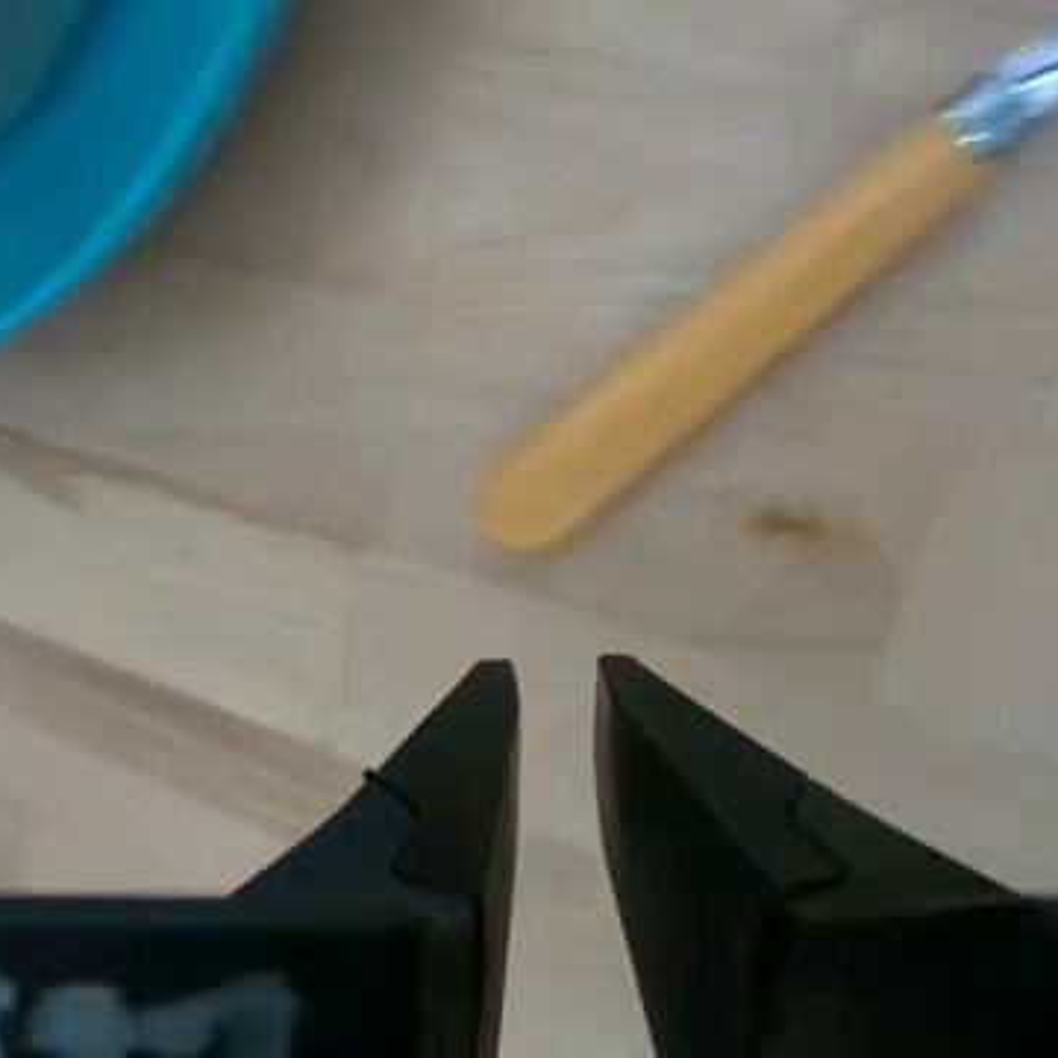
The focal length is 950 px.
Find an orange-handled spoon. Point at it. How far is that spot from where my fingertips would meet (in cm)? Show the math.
Where the fingertips would meet: pixel (553, 696), depth ≈ 10.9 cm
Orange-handled spoon: pixel (736, 310), depth ≈ 15.2 cm
Ahead = object depth - fingertip depth = 15.2 - 10.9 = 4.3 cm
Right of the fingertips ≈ 3.4 cm
Down from the fingertips ≈ -5.5 cm
Total distance = √(ahead² + right² + down²) = √(4.3² + 3.4² + (-5.5)²) = 7.8 cm
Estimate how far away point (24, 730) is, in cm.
23.3
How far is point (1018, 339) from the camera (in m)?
0.146
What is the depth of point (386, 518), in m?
0.186
